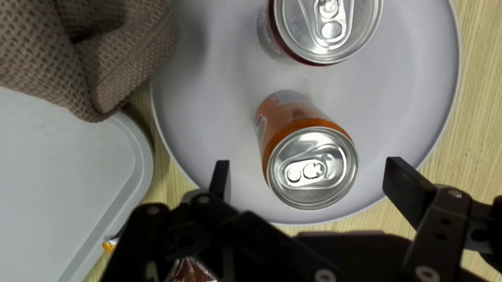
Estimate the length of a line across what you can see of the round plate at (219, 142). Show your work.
Physical size ≈ 26.4 cm
Edges: (153, 112), (450, 112)
Size in pixels = 450 - 153 = 297 px
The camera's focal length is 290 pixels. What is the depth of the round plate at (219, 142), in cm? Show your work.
Depth = focal length · physical size / size in pixels = 290 · 26.4 / 297 = 25.8 cm
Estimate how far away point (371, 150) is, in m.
0.28
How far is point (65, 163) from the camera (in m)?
0.26
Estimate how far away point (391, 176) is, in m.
0.15
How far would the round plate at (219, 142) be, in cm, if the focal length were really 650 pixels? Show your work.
Depth = focal length · physical size / size in pixels = 650 · 26.4 / 297 = 57.8 cm
